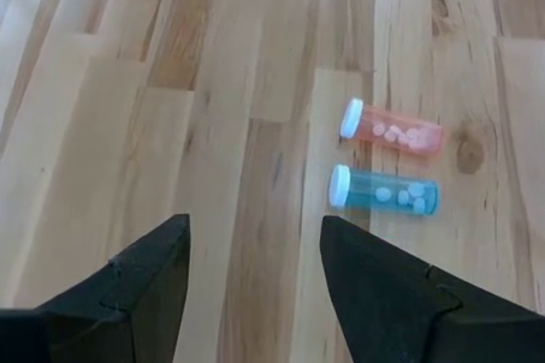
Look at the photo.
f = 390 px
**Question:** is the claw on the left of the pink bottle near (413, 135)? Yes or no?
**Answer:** yes

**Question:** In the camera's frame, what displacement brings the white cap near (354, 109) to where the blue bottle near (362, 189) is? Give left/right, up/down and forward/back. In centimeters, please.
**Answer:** right 0.1 centimetres, down 5.2 centimetres and back 1.4 centimetres

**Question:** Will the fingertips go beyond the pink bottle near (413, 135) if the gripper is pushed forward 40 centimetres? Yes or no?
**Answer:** yes

